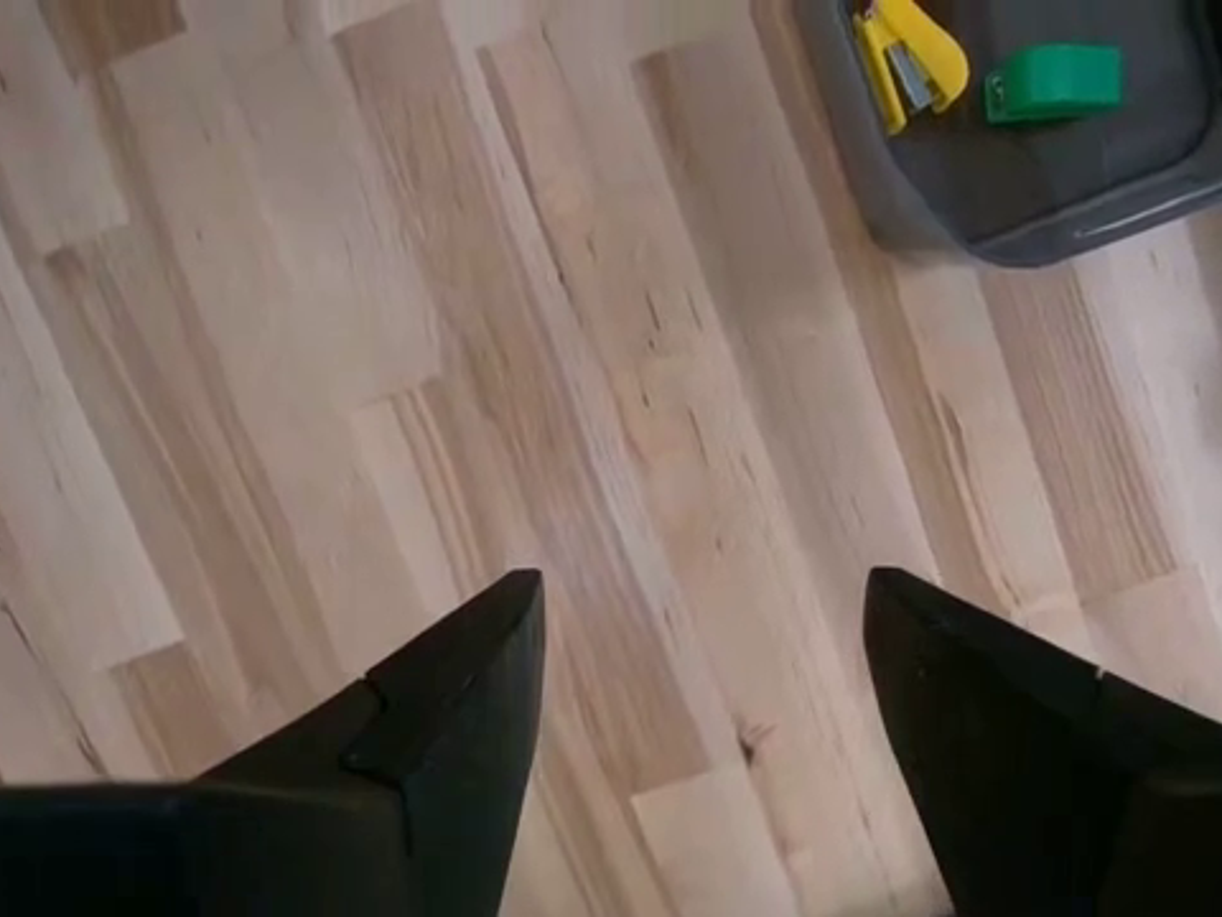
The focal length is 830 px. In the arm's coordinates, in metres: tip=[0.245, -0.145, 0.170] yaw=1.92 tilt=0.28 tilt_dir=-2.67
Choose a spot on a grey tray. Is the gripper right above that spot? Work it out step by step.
Grey tray: at (1032, 205)
Going straight down, the gripper lands at: (687, 471)
Error right in the picture ≈ 0.114 m
Error up in the picture ≈ 0.091 m
Picture right, in the arm's axes = (cos(yaw), sin(yaw)) = (cos(1.92), sin(1.92)) = (-0.342, 0.940)
Picture up, in the arm's axes = (-sin(yaw), cos(yaw)) = (-0.940, -0.342)
Move = error right × picture right + error up × picture up = 0.114 × (-0.342, 0.940) + 0.091 × (-0.940, -0.342) = (-0.125, 0.076) m
New position = tip + move = (0.245, -0.145) + (-0.125, 0.076) = (0.120, -0.069) m
Length of the move = √((-0.125)² + 0.076²) = 0.146 m
Lined up (within 0.02 m)? 0.146 ≥ 0.02, so no
